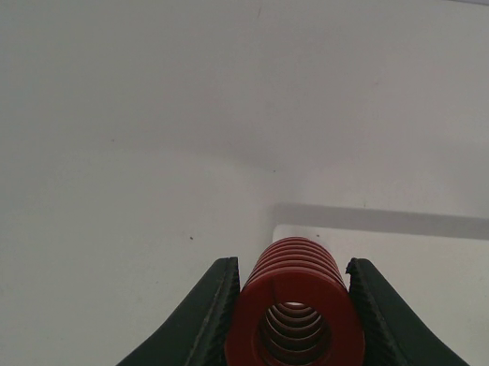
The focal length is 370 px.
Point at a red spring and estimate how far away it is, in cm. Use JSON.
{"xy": [295, 320], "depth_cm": 9.0}
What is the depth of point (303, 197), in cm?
21.5
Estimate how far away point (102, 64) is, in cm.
24.5
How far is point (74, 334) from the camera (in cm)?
19.1
